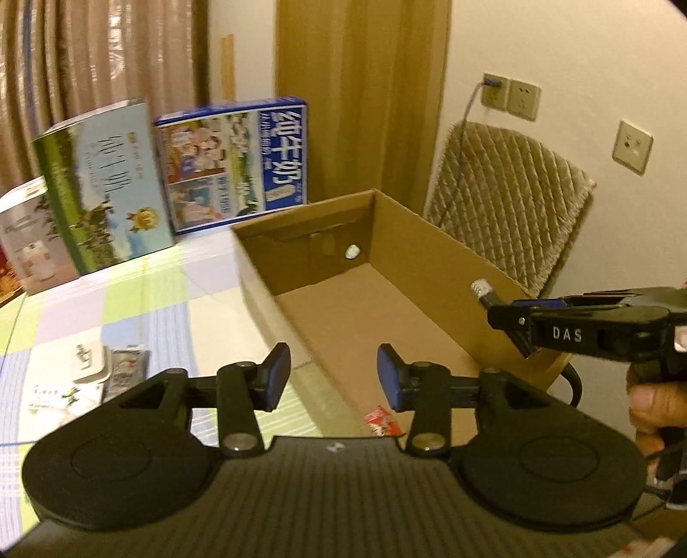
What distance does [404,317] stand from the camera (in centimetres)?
42.9

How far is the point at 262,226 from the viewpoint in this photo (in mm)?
372

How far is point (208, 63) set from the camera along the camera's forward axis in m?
1.054

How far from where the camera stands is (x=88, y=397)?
26.2 cm

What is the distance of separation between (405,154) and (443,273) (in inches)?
23.23

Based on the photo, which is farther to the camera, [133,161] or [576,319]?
[133,161]

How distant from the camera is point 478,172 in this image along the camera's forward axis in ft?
2.376

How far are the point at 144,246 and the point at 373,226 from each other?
400 mm

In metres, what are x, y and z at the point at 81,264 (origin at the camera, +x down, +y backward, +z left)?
(-0.014, -0.442, 0.454)

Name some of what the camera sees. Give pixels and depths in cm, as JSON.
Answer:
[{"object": "red wrapper", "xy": [381, 421], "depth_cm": 29.8}, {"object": "open cardboard box", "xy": [429, 266], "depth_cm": 39.7}, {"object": "padded chair", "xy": [507, 193], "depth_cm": 66.6}, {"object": "chequered tablecloth", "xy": [150, 309], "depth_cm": 41.5}, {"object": "white plug", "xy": [92, 368], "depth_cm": 29.1}]

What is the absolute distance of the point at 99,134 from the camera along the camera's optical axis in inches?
13.86

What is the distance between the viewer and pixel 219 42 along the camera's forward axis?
0.854 metres

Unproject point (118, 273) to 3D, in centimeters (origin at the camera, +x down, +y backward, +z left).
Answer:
(0.1, -47.1, 37.9)

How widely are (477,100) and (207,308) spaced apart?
802 mm

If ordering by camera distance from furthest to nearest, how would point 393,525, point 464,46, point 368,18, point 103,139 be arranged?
1. point 464,46
2. point 368,18
3. point 103,139
4. point 393,525

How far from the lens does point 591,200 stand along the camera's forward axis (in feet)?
1.735

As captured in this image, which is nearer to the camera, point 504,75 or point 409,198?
point 504,75

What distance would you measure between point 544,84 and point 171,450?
2.744ft
